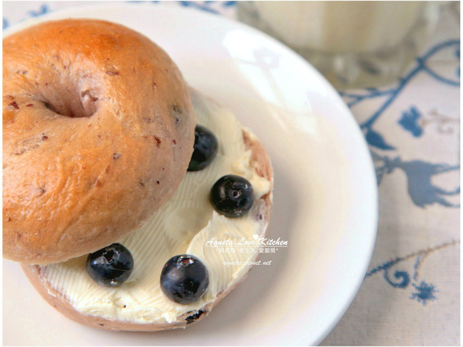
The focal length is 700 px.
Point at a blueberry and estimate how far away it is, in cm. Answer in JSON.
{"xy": [184, 279], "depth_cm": 22.5}
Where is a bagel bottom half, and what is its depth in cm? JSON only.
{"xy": [172, 240], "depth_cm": 24.2}
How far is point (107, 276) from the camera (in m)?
0.227
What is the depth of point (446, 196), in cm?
29.7
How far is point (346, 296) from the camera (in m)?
0.245
